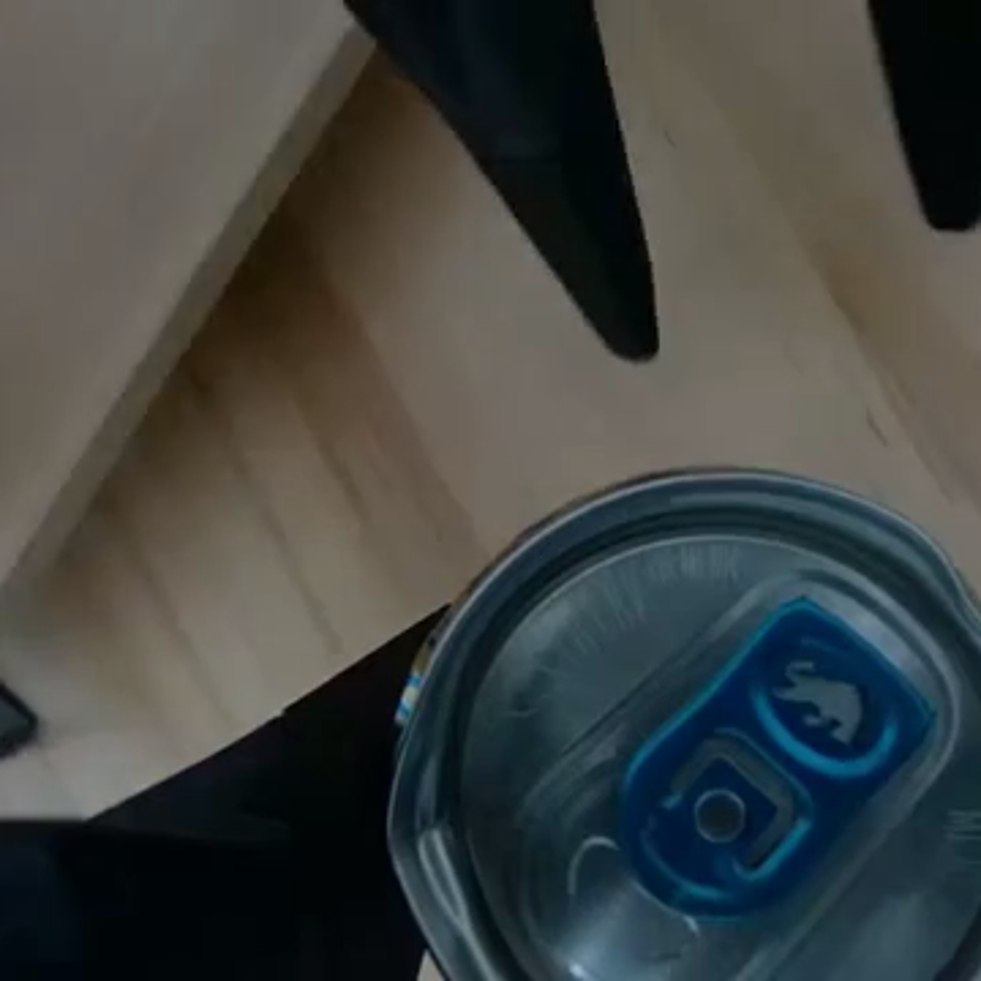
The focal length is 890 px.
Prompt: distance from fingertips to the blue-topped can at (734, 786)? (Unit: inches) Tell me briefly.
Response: Straight-line range from the fingertips to the blue-topped can at (734, 786): 1.8 inches.

